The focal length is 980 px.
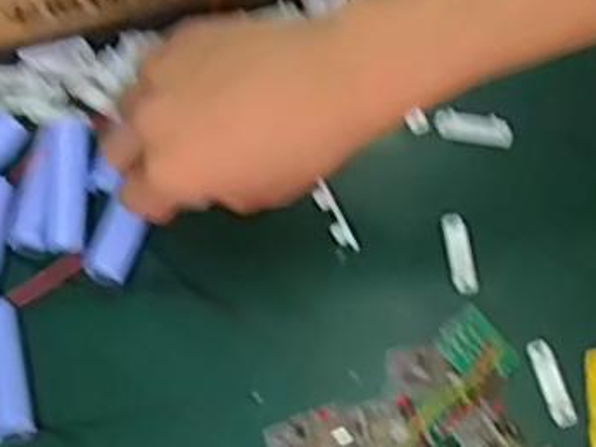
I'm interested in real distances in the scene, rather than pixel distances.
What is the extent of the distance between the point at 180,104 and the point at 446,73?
0.111 m

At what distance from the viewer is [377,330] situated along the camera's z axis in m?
0.471

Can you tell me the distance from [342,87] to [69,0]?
0.198 metres

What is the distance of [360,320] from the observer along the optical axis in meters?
0.477

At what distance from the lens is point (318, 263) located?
19.47 inches

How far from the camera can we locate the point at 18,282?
524mm

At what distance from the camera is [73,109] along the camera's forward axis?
0.549 metres

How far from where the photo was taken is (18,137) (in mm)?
537

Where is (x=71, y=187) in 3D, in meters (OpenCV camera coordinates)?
(-0.111, -0.018, 0.513)

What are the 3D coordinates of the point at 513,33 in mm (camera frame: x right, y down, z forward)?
(84, -74, 378)

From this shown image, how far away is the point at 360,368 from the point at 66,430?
0.139 metres

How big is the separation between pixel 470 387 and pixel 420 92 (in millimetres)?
137

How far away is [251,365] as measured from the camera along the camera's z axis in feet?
1.560

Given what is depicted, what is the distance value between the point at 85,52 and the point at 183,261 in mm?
139

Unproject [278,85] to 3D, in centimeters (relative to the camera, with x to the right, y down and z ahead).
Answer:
(-0.7, -5.4, 39.5)

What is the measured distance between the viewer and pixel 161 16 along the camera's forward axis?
21.42 inches

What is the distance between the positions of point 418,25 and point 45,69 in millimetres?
257

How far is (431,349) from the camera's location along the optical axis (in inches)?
17.40
